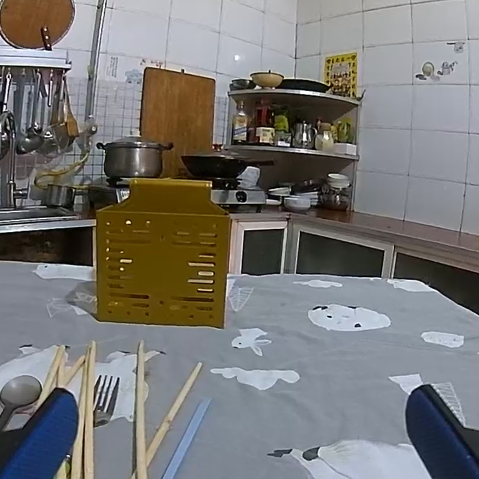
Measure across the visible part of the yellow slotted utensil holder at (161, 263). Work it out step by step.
Actual size ≈ 15.4 cm
Edges: (95, 248), (229, 255)
Size in the image = √((229 − 95)² + (255 − 248)²) = 134 px
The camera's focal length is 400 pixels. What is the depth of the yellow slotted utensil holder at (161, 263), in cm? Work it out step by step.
Distance = focal length × actual size ÷ size in the image = 400 × 15.4 ÷ 134 = 46.0 cm
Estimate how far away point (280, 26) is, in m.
2.25
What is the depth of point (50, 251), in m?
1.26
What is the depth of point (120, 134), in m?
1.81
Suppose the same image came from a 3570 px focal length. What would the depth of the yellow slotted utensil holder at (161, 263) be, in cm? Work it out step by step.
Distance = focal length × actual size ÷ size in the image = 3570 × 15.4 ÷ 134 = 410.3 cm
